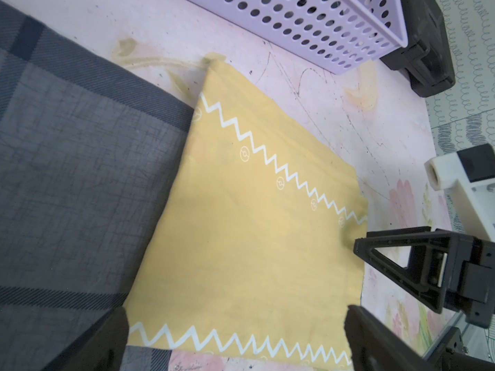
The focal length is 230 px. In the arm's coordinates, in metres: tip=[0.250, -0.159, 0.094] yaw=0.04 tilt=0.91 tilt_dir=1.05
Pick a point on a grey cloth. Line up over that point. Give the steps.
Grey cloth: at (46, 139)
Spot straight below the gripper: (182, 300)
Error right in the image ≈ -0.079 m
Error up in the image ≈ 0.080 m
Image right, in the arm's axes = (cos(yaw), sin(yaw)) = (cos(0.04), sin(0.04)) = (0.999, 0.040)
Image up, in the arm's axes = (-sin(yaw), cos(yaw)) = (-0.040, 0.999)
Move = error right * image right + error up * image up = -0.079 * (0.999, 0.040) + 0.080 * (-0.040, 0.999) = (-0.082, 0.077) m
New position = tip + move = (0.250, -0.159) + (-0.082, 0.077) = (0.168, -0.082) m
Distance to move = sqrt((-0.082)^2 + 0.077^2) = 0.112 m
Lined up already (within 0.02 m)? 0.112 >= 0.02, so no
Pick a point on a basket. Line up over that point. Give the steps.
Basket: at (340, 27)
Spot straight below the gripper: (182, 300)
Error right in the image ≈ 0.141 m
Error up in the image ≈ 0.240 m
Image right, in the arm's axes = (cos(yaw), sin(yaw)) = (cos(0.04), sin(0.04)) = (0.999, 0.040)
Image up, in the arm's axes = (-sin(yaw), cos(yaw)) = (-0.040, 0.999)
Move = error right * image right + error up * image up = 0.141 * (0.999, 0.040) + 0.240 * (-0.040, 0.999) = (0.131, 0.245) m
New position = tip + move = (0.250, -0.159) + (0.131, 0.245) = (0.381, 0.086) m
Distance to move = sqrt(0.131^2 + 0.245^2) = 0.278 m
Lined up already (within 0.02 m)? 0.278 >= 0.02, so no
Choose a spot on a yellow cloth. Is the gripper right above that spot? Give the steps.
Yellow cloth: at (248, 282)
Spot straight below the gripper: (182, 300)
Error right in the image ≈ 0.054 m
Error up in the image ≈ 0.006 m
Image right, in the arm's axes = (cos(yaw), sin(yaw)) = (cos(0.04), sin(0.04)) = (0.999, 0.040)
Image up, in the arm's axes = (-sin(yaw), cos(yaw)) = (-0.040, 0.999)
Move = error right * image right + error up * image up = 0.054 * (0.999, 0.040) + 0.006 * (-0.040, 0.999) = (0.054, 0.008) m
New position = tip + move = (0.250, -0.159) + (0.054, 0.008) = (0.304, -0.151) m
Distance to move = sqrt(0.054^2 + 0.008^2) = 0.055 m
Lined up (within 0.02 m)? 0.055 >= 0.02, so no
